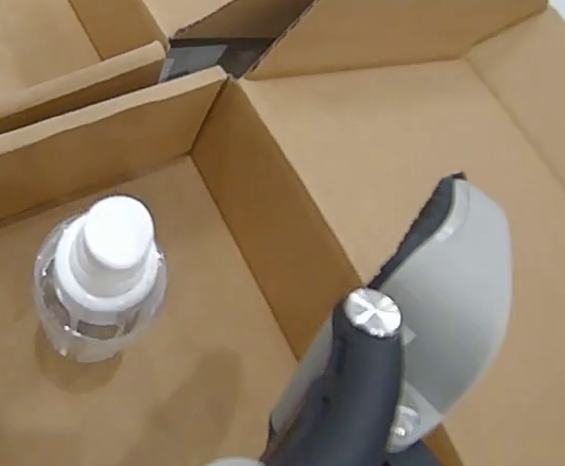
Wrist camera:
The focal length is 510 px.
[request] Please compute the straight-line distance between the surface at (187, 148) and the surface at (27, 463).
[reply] approximately 0.161 meters
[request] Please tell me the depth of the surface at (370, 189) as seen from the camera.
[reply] approximately 0.231 meters
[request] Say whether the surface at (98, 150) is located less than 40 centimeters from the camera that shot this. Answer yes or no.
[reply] yes
